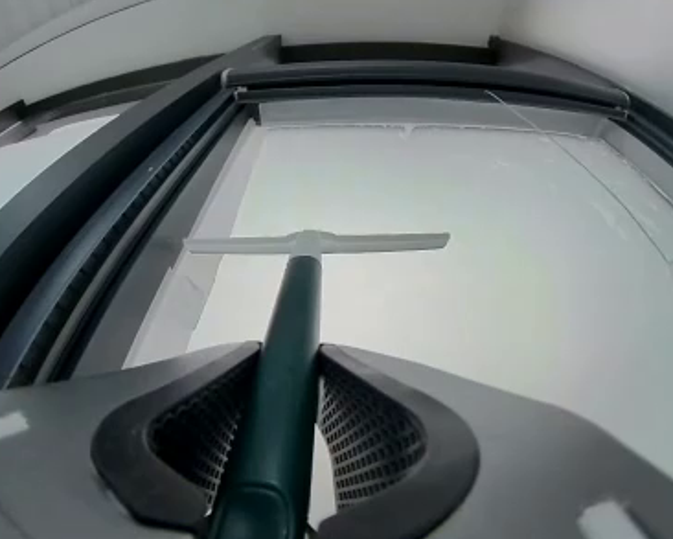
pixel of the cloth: no cloth in view
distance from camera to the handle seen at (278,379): 9.2cm
